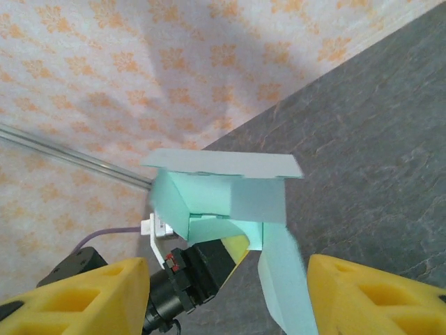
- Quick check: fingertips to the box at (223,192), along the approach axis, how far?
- Around 14.1 centimeters.
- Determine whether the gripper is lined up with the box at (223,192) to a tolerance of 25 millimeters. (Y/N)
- N.
